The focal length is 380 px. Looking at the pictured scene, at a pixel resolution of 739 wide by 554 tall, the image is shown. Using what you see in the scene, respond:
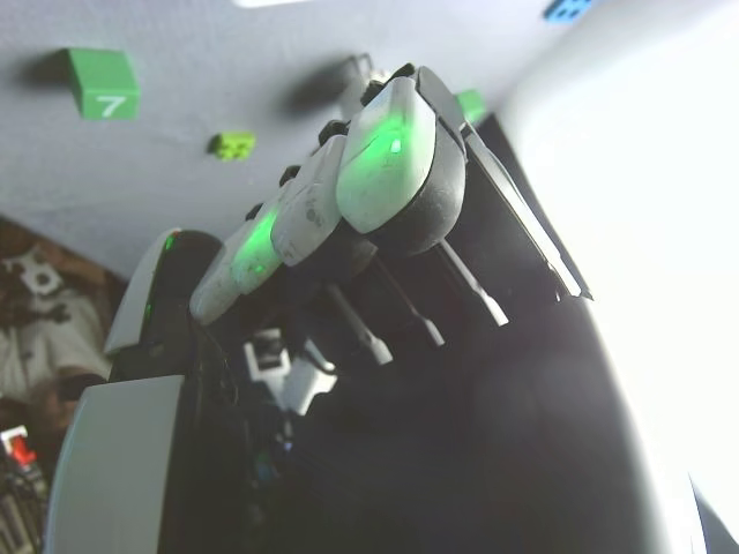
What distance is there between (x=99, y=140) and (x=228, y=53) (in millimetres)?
138

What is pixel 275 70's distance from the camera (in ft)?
1.07

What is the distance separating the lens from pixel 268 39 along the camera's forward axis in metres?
0.28

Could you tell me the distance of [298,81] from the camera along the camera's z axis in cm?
35.2

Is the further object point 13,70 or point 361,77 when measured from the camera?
point 361,77

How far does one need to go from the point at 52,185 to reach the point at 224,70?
0.20 m

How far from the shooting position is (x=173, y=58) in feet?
0.86

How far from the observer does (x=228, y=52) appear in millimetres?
280

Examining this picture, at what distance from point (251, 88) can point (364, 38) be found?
0.11m

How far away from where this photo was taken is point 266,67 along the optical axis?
315 mm

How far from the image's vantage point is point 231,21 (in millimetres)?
254

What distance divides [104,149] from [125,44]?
0.13 m

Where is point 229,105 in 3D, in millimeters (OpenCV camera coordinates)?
(-152, -174, 348)

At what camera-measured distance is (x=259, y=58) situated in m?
0.30

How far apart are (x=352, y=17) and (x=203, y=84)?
0.429ft

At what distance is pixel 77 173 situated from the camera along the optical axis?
0.35 meters

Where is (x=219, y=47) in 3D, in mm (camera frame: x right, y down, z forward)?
(-127, -179, 273)

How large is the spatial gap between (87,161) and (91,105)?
0.14m

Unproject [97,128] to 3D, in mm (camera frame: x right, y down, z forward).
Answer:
(-240, -134, 301)
